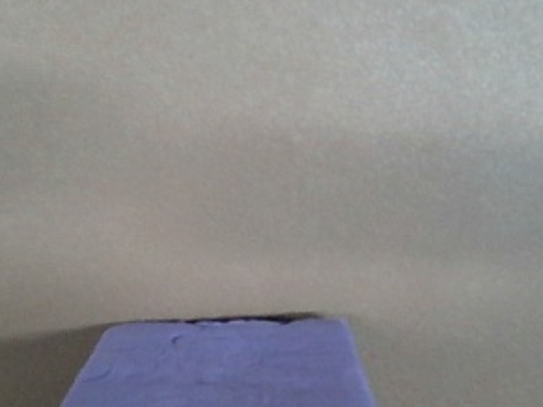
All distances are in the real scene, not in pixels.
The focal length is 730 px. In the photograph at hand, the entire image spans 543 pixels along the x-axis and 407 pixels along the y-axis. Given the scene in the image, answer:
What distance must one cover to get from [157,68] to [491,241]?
94mm

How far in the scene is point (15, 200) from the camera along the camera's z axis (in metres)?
0.166

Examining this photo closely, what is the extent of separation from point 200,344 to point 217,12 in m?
0.074

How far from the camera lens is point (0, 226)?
166 mm

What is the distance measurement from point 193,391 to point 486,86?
10.2 cm

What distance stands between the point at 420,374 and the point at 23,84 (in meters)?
0.121

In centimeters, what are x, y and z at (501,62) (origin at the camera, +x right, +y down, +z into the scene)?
(5.6, -3.4, 17.8)

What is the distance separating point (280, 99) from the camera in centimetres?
17.1

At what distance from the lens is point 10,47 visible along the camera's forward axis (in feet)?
0.526

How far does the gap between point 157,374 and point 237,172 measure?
0.053 metres

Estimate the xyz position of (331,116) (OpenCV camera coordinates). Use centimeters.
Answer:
(1.4, -2.0, 17.4)

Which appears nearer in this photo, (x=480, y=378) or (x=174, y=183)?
(x=174, y=183)

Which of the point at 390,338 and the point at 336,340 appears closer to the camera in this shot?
the point at 336,340

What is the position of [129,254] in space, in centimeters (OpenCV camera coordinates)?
(-3.4, 1.2, 17.2)

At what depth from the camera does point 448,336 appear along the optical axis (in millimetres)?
188

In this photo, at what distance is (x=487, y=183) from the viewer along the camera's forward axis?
18.3cm

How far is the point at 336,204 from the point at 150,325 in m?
0.054

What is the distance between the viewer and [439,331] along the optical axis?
187mm

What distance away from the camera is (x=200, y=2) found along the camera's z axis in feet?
0.542

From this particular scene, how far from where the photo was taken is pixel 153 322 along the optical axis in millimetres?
175
